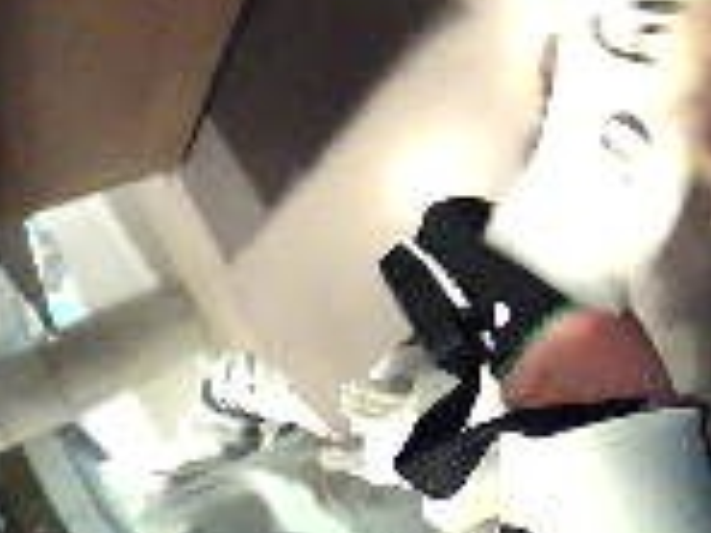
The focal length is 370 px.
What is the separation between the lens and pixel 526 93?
4.86 inches

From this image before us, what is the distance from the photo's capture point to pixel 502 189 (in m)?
0.15

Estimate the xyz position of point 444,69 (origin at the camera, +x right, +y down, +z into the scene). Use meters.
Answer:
(0.039, -0.079, 0.137)

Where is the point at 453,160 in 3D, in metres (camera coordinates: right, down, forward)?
(0.044, -0.044, 0.157)

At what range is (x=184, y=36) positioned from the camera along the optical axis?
172 millimetres

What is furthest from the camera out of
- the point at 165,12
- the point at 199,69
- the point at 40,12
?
the point at 199,69

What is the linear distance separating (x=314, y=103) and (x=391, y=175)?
60 mm

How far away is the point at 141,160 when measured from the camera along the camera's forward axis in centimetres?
26.4

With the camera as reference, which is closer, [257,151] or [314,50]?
[314,50]

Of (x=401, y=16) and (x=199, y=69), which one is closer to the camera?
(x=401, y=16)

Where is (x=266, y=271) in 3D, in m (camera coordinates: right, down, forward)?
(-0.070, 0.006, 0.303)

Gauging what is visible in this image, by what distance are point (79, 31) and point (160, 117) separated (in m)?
0.11

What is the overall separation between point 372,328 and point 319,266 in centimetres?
5.3

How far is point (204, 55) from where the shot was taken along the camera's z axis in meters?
0.20

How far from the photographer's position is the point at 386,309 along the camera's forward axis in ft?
0.76

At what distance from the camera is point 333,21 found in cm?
15.5

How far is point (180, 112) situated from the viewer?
0.24 m

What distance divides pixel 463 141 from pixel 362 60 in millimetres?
62

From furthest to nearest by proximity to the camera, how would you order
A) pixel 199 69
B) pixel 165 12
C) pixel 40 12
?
pixel 199 69 → pixel 165 12 → pixel 40 12

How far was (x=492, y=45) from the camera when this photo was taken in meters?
0.12

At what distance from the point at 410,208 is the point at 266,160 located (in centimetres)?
11.0

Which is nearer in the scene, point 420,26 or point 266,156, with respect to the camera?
point 420,26
